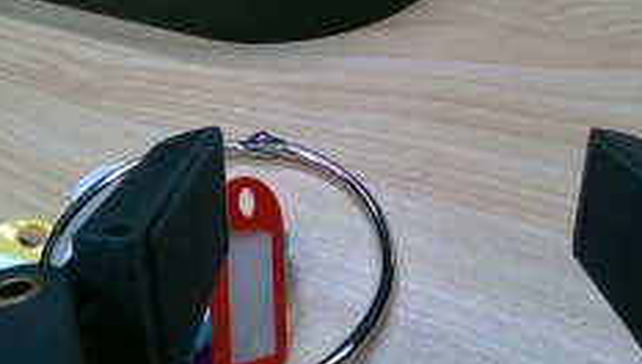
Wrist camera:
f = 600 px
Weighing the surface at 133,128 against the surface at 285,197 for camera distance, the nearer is the surface at 285,197.
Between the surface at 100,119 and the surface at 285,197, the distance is 76 mm.
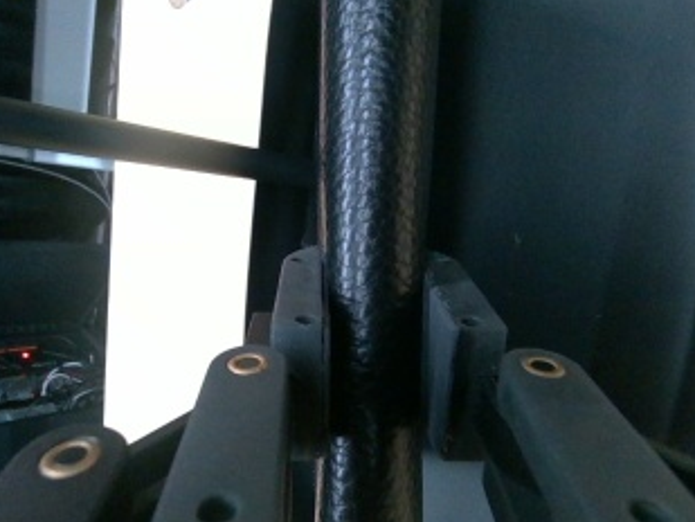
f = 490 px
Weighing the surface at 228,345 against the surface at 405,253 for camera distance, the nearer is the surface at 405,253.
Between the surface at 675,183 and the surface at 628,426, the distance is 92 mm.
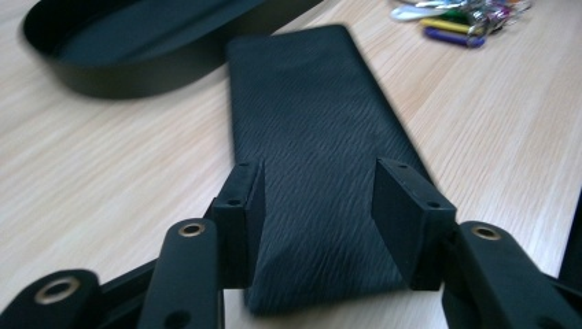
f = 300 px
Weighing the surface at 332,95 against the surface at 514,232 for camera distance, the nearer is the surface at 514,232.
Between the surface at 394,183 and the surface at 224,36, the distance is 179 mm.
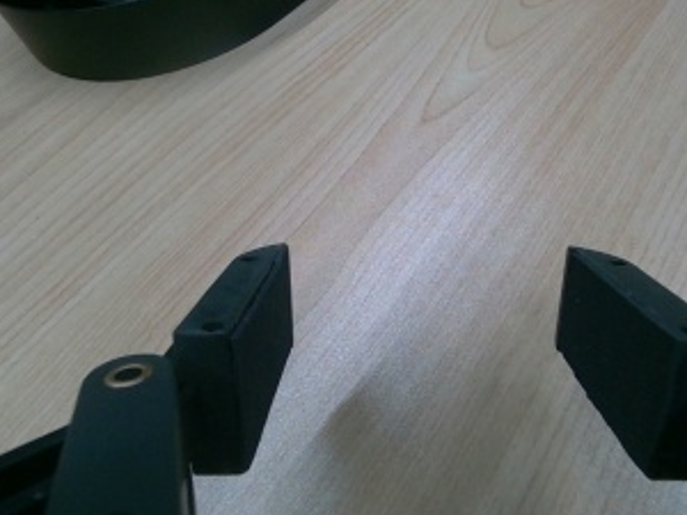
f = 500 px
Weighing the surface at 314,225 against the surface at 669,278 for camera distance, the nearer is the surface at 669,278.
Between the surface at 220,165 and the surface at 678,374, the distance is 149 mm.
